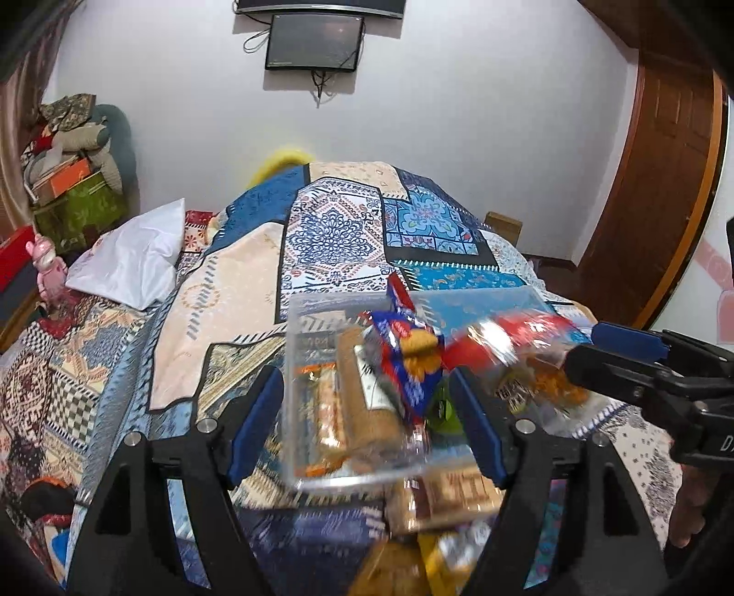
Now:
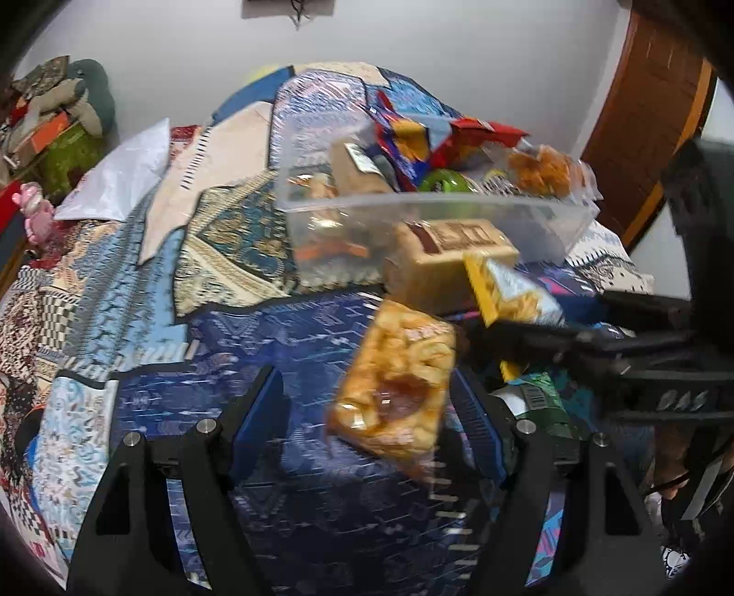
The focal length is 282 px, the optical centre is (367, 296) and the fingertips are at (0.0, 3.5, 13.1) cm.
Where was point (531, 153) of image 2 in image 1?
[551, 360]
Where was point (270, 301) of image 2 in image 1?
[281, 511]
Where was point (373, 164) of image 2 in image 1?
[381, 391]
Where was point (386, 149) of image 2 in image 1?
[394, 372]
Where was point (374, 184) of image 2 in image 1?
[381, 427]
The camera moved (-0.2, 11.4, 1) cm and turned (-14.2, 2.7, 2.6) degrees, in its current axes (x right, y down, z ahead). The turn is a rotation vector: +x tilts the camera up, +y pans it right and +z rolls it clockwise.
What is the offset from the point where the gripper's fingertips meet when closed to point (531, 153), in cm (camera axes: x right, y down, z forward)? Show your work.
Match in image 1: (551, 360)
Lens distortion: too large to triangulate
Estimated depth ≈ 18.2 cm
Right of the camera ≈ 13.5 cm
Down from the camera ≈ -11.8 cm
Offset = (right, down, depth) − fingertips = (13.5, -11.8, 18.2) − (0.0, 3.5, 13.1) = (13.5, -15.3, 5.1) cm
Between the fingers? no
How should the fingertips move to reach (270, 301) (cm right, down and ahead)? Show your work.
Match in image 1: (281, 511)
Lens distortion: too large to triangulate
Estimated depth ≈ 18.0 cm
Right of the camera ≈ -6.4 cm
Down from the camera ≈ 0.3 cm
Offset = (right, down, depth) − fingertips = (-6.4, 0.3, 18.0) − (0.0, 3.5, 13.1) = (-6.4, -3.2, 4.9) cm
Between the fingers? no
